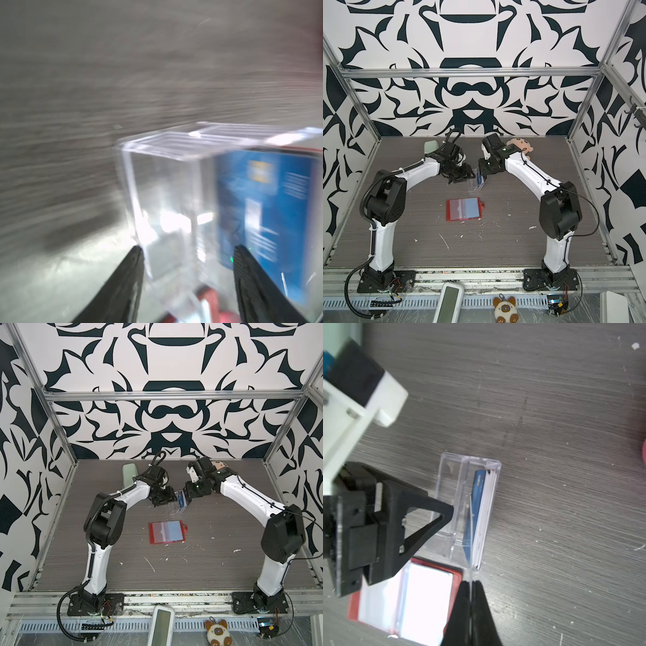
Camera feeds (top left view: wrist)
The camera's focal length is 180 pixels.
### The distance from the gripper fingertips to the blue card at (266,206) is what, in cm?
5.2cm

